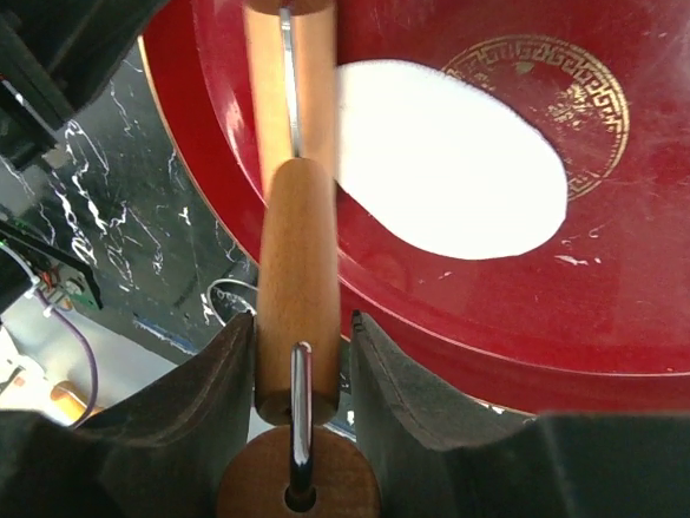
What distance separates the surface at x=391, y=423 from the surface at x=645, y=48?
Roughly 13.7 cm

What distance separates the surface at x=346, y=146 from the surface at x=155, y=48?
Roughly 9.0 cm

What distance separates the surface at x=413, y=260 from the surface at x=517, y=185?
Roughly 7.3 cm

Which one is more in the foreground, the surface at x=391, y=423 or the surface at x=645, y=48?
The surface at x=391, y=423

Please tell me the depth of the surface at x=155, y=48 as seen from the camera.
Roughly 20.8 cm

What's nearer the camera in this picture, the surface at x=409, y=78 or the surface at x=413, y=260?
The surface at x=409, y=78

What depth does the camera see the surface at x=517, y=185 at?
Roughly 20.2 cm

